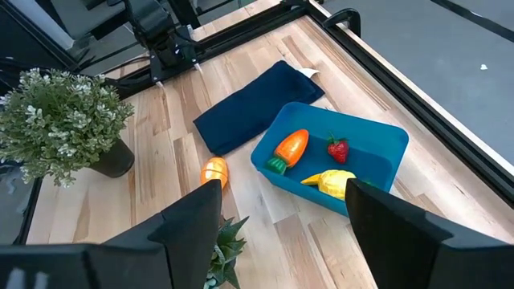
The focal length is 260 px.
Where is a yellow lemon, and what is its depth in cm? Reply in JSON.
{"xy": [330, 181], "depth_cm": 33.9}
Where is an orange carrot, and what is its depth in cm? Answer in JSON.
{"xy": [291, 148], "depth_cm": 40.3}
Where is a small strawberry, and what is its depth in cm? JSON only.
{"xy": [337, 150], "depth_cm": 38.8}
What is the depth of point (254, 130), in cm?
48.3
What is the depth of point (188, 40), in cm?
67.5
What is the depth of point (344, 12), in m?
0.565
